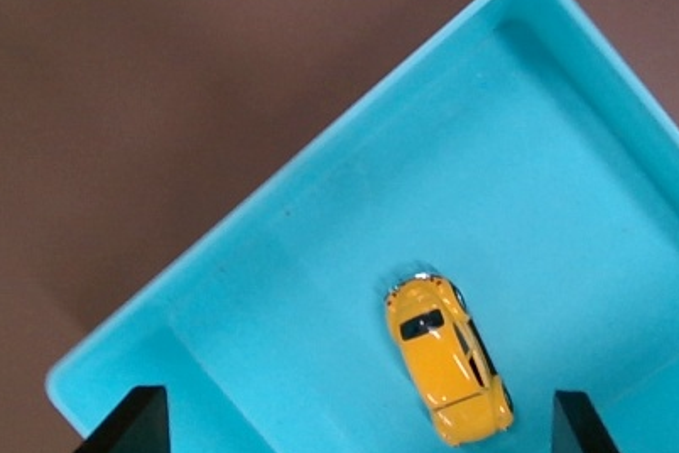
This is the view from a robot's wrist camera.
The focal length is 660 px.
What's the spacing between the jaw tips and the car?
The car is located 21.5 cm from the end effector's fingertips.

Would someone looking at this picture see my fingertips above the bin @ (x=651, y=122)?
No.

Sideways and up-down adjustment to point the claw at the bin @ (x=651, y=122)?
The gripper is lined up with the bin once it moves 12.0 cm to the right and 6.4 cm up.

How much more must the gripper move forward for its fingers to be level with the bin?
The along-axis distance from the fingertips to the bin works out to 13.6 cm.

